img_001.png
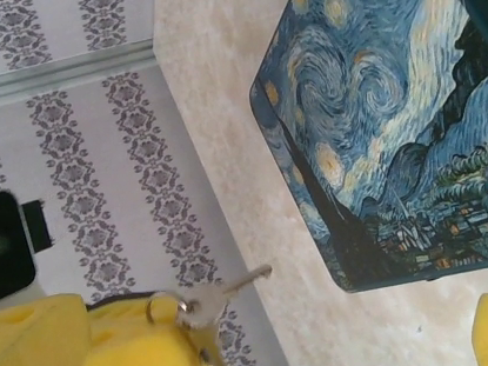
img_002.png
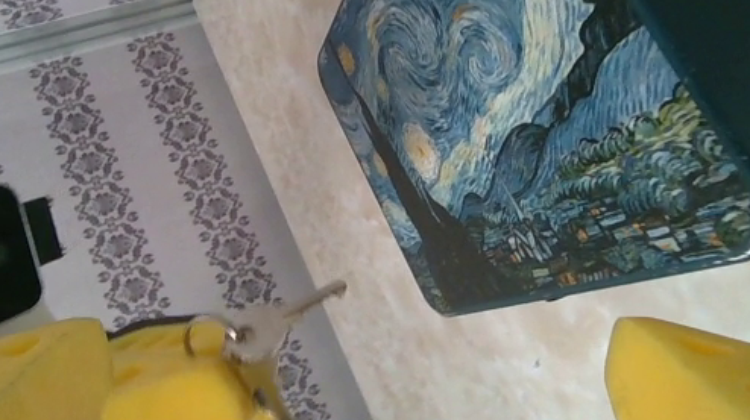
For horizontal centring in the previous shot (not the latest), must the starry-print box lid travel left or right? Left.
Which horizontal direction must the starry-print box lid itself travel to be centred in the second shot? Left.
